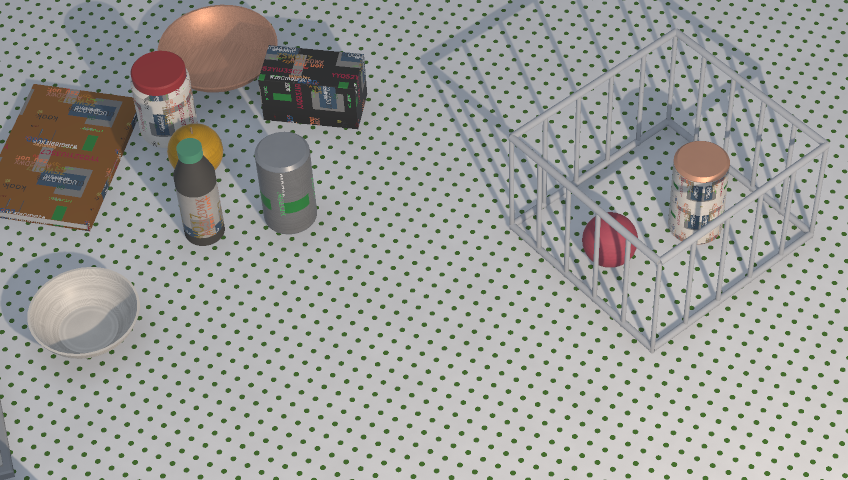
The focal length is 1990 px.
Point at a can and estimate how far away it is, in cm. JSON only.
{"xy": [286, 182], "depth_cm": 237.5}
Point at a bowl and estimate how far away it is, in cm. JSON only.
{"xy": [83, 312], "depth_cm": 238.2}
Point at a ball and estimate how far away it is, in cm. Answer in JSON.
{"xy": [608, 241], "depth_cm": 235.2}
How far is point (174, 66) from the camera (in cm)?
249.0
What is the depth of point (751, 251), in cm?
233.4
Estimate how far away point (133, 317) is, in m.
2.35
